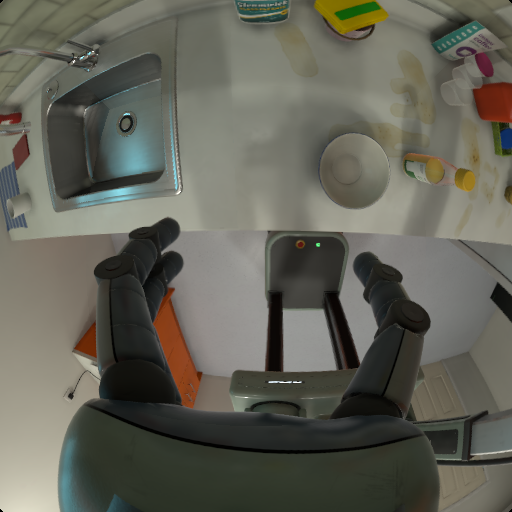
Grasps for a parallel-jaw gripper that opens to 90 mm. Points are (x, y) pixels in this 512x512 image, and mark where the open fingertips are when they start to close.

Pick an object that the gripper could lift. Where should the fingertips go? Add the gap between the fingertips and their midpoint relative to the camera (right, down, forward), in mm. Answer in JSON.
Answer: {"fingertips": [[449, 159], [463, 194]], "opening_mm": 78, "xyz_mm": [346, -134, 240]}

